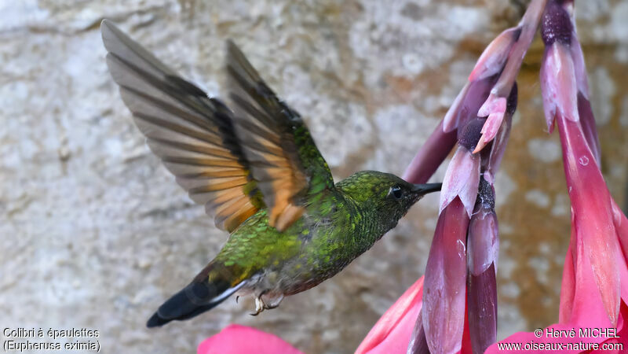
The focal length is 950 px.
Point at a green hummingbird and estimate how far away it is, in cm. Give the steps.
Location: (253, 182)
Edge pixels: (100, 29), (343, 267)
Size in the image = √((343 - 100)² + (267 - 29)²) = 340 px
Physical size ≈ 9.9 cm
Depth = focal length · physical size / size in the image = 950 · 9.9 / 340 = 27.7 cm
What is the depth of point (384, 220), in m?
0.288
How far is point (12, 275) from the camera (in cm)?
36.9
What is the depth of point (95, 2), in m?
0.353
